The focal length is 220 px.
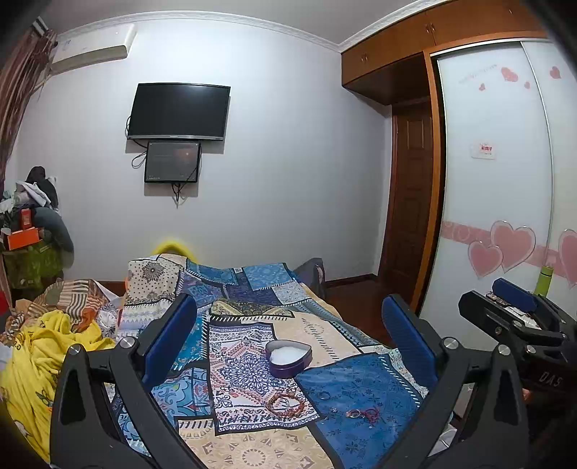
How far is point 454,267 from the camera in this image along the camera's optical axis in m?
1.008

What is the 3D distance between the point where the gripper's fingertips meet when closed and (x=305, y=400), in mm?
311

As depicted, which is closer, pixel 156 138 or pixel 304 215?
pixel 156 138

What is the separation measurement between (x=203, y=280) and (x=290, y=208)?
3.589 ft

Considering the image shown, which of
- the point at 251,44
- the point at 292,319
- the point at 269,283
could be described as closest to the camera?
the point at 292,319

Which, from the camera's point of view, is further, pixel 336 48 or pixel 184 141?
pixel 336 48

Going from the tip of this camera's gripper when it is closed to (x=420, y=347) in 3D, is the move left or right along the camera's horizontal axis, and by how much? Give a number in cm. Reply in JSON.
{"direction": "right", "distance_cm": 5.4}

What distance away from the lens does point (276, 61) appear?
1.511 m

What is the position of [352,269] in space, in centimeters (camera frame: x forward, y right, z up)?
(230.4, 68.5, -39.4)

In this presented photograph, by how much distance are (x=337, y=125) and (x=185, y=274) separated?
5.954 feet

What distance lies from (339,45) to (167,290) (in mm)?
2523

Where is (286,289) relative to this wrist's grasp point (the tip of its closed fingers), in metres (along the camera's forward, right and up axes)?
(0.810, -0.013, -0.212)

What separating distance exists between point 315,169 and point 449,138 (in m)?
1.153

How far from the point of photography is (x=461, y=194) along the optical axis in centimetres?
96.7

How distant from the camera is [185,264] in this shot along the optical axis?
0.908m

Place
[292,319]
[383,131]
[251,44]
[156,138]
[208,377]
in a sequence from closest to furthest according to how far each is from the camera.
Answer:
1. [208,377]
2. [292,319]
3. [156,138]
4. [251,44]
5. [383,131]

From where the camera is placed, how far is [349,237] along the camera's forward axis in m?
2.187

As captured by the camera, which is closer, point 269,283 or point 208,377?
point 208,377

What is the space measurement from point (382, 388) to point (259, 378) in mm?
238

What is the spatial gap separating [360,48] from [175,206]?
213.8 centimetres

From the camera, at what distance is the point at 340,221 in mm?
2099

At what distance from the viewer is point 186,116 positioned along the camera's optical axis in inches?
50.68

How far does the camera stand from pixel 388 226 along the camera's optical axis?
222.1cm

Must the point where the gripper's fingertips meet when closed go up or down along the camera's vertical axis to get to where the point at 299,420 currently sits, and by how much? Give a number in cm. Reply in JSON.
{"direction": "down", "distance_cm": 26.3}

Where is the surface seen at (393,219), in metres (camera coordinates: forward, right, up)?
(2.161, 1.102, 0.140)

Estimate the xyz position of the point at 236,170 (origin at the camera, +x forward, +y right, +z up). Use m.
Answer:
(1.597, -0.398, 0.467)

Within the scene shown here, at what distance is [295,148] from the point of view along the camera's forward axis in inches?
69.15
